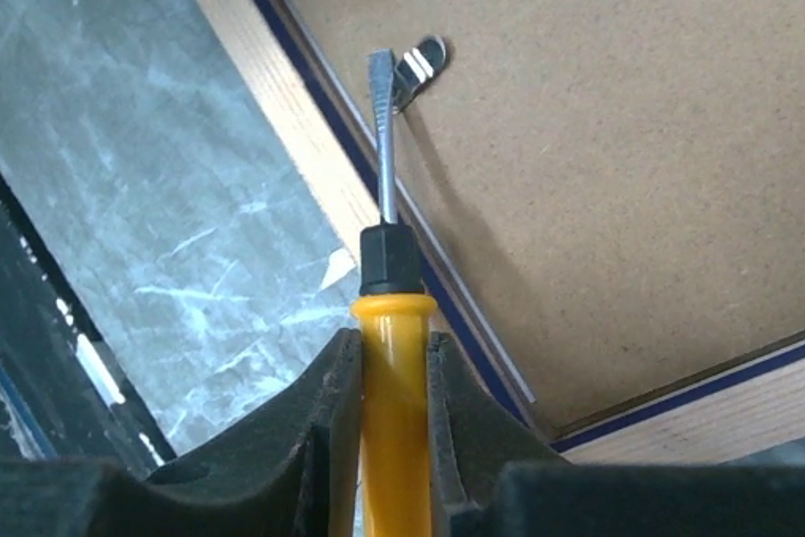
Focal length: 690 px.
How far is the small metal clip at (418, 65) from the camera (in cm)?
16.5
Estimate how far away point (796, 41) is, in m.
0.13
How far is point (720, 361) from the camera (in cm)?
14.7
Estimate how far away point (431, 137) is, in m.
0.17
